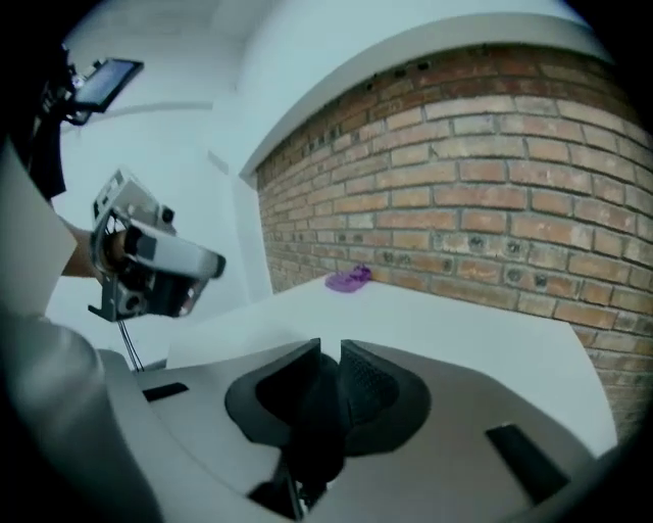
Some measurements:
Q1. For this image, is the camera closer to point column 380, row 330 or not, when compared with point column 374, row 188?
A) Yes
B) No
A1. A)

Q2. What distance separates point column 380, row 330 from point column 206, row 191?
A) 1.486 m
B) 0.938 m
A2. A)

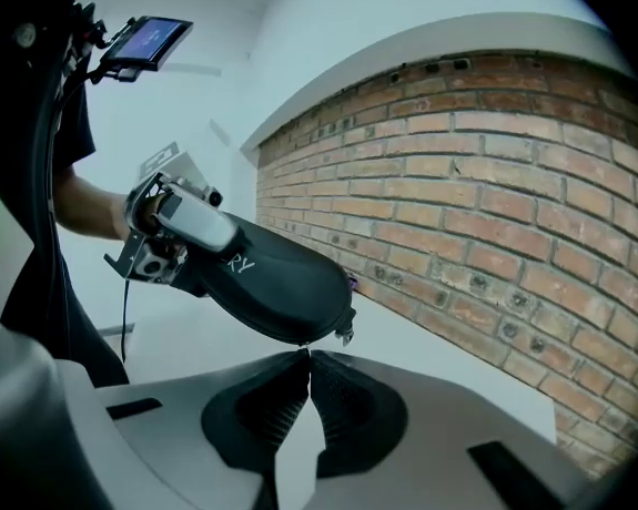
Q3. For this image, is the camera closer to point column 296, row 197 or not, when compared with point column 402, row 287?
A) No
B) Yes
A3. A)

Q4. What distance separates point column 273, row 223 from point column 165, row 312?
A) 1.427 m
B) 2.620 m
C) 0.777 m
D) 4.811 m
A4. C)

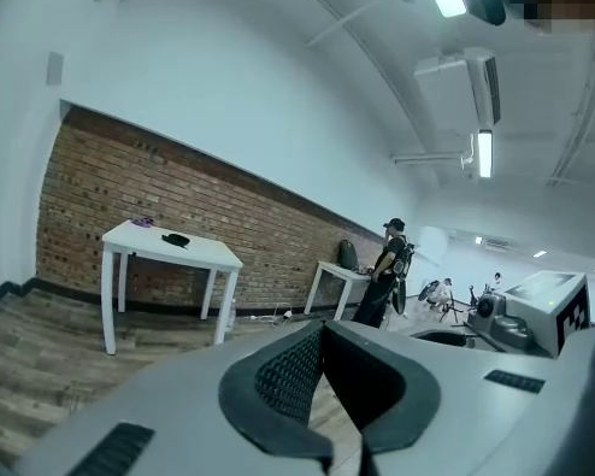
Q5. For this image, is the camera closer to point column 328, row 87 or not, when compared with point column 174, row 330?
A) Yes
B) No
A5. B)

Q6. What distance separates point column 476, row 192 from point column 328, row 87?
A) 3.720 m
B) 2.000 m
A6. A)

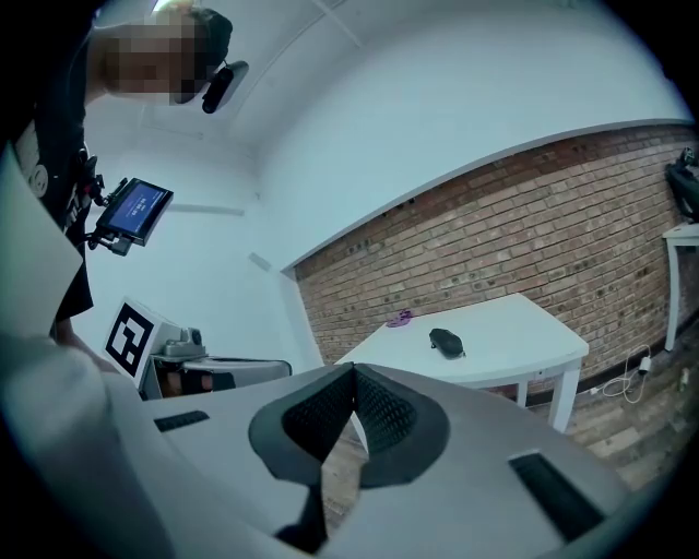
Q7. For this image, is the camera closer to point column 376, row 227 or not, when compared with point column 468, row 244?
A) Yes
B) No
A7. B)

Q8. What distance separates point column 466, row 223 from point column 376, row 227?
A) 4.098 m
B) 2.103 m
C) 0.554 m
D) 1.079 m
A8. C)

